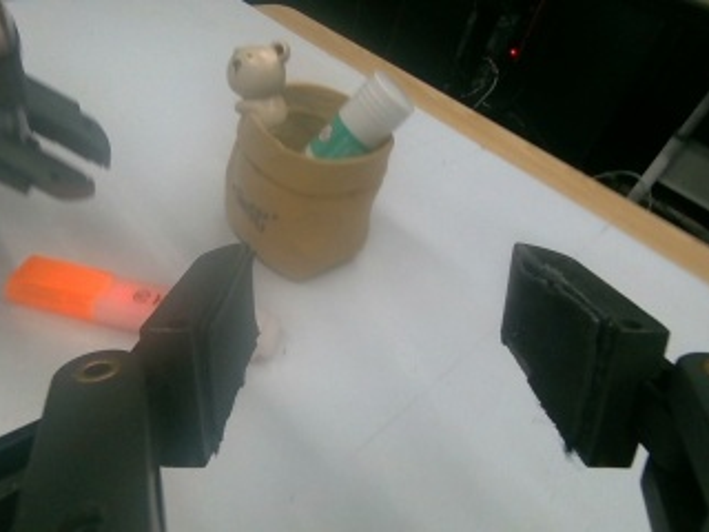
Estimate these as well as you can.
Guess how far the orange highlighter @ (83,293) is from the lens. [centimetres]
20.8 centimetres

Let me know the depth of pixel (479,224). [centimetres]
33.5 centimetres

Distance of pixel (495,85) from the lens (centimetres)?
186.0 centimetres

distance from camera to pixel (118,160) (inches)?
11.9 inches

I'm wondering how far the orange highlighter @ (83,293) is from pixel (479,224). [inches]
9.6 inches

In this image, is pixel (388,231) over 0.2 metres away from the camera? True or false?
true

